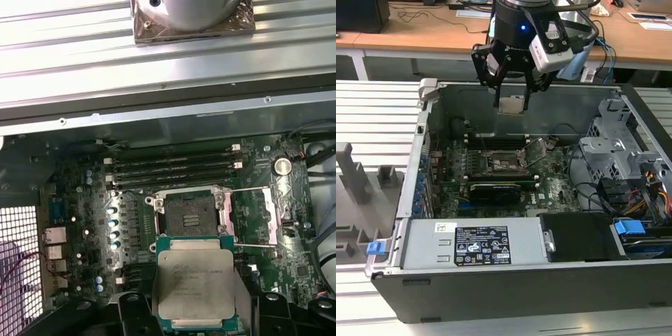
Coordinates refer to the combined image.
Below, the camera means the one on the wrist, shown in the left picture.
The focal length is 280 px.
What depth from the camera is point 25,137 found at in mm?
234

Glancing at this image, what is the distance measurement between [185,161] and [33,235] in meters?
0.182

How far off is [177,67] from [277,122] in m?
0.158

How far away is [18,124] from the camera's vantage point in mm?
191

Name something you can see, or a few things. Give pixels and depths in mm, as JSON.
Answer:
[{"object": "cpu cover", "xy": [257, 217], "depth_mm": 319}]

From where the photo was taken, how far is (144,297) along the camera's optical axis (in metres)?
0.107

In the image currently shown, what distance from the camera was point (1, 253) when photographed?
239 mm

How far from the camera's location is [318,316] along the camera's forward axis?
98 mm

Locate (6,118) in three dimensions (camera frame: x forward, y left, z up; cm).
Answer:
(19.2, 11.0, 3.3)

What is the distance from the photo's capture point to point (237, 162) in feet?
1.032

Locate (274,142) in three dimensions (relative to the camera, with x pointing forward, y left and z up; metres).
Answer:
(0.326, -0.127, 0.030)

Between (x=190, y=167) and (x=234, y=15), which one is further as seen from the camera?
(x=234, y=15)

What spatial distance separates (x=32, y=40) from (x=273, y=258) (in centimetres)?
41.4

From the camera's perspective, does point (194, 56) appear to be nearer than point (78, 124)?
No

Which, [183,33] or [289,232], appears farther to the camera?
[183,33]

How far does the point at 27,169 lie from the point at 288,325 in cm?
23.3

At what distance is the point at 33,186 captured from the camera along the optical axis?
0.875 feet

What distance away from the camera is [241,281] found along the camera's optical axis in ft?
0.438
